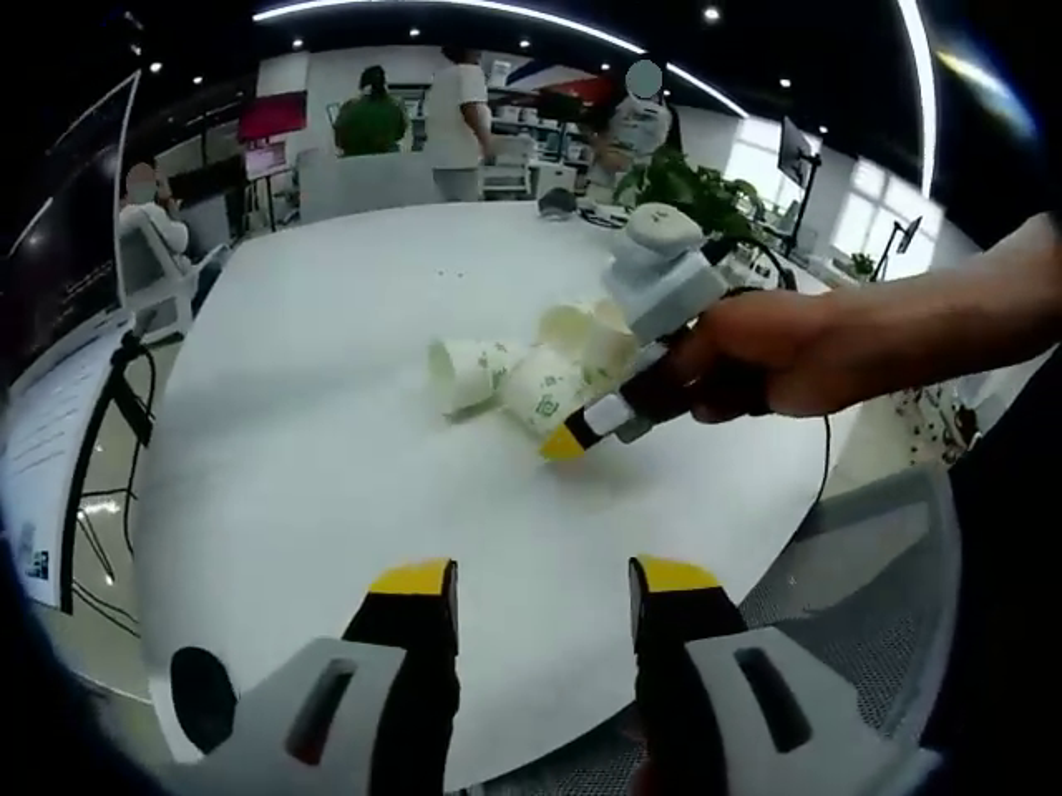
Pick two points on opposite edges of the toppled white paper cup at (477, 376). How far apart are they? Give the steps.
Actual size ~ 6.0 cm
Opposite edges: (477, 340), (477, 405)
Size in pixels = 405 - 340 = 65 px
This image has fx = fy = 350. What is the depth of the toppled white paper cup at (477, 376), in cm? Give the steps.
Distance = focal length * actual size / size in pixels = 350 * 6.0 / 65 = 32.3 cm
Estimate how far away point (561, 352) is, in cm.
43.3
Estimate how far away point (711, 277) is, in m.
0.172
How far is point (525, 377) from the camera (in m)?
0.314
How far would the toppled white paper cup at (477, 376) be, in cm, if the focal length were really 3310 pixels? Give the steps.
Distance = focal length * actual size / size in pixels = 3310 * 6.0 / 65 = 305.5 cm
